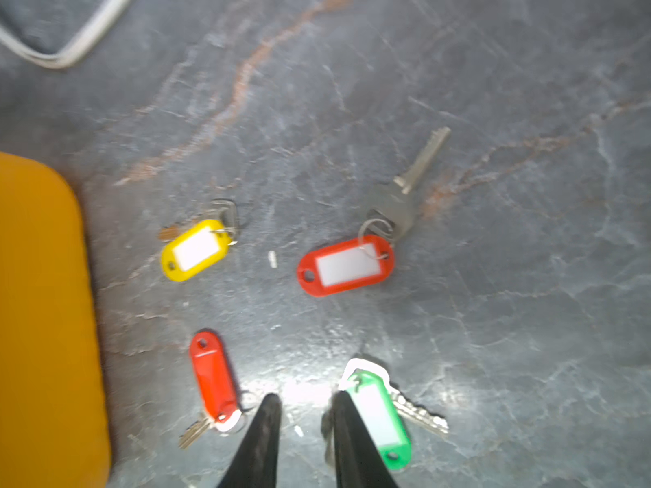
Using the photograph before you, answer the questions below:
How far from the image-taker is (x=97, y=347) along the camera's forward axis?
0.168m

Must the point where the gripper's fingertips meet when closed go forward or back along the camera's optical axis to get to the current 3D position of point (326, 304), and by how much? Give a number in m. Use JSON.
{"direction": "forward", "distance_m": 0.046}

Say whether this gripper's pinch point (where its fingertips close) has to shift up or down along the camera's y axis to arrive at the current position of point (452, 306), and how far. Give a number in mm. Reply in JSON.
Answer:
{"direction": "up", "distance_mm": 23}

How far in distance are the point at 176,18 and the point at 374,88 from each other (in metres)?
0.117

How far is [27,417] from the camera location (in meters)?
0.123

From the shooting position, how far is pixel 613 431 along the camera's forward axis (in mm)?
123

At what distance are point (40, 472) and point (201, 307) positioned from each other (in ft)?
0.340

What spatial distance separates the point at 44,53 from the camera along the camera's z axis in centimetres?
16.5

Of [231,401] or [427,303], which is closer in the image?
[427,303]

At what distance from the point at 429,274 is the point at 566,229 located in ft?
0.181

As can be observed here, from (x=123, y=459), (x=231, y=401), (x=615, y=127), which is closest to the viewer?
(x=615, y=127)

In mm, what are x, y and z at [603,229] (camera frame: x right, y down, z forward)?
(111, -6, 118)

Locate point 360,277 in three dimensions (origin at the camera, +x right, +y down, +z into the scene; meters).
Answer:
(0.016, 0.015, 0.135)

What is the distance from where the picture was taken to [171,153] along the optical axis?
15.2cm

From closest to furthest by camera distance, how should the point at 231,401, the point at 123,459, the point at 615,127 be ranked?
1. the point at 615,127
2. the point at 231,401
3. the point at 123,459

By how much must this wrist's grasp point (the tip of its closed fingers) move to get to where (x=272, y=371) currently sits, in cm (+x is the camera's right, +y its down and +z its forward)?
(-2.4, 1.5, 5.5)

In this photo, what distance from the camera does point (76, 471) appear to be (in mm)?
145

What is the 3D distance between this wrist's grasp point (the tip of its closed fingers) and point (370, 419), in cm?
5.9

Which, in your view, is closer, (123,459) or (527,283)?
(527,283)

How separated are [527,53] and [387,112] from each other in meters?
0.057

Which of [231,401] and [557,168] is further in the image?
[231,401]

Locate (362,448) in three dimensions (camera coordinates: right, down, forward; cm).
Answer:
(0.9, 4.7, 6.8)

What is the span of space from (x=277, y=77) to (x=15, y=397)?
0.191 meters

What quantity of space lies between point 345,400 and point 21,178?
19.3 cm

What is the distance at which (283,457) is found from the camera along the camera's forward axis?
15.3 cm

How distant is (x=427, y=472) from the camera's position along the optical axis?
5.47 inches

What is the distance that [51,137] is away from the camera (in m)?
0.168
